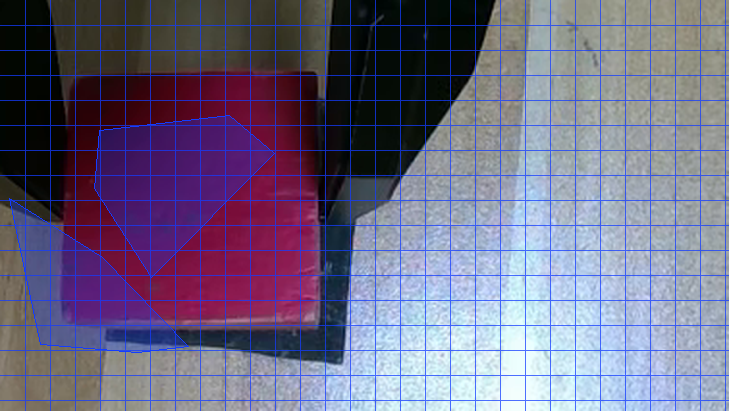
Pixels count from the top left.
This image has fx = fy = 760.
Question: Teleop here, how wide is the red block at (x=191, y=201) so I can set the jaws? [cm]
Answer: 4

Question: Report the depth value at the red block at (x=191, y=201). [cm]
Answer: 11

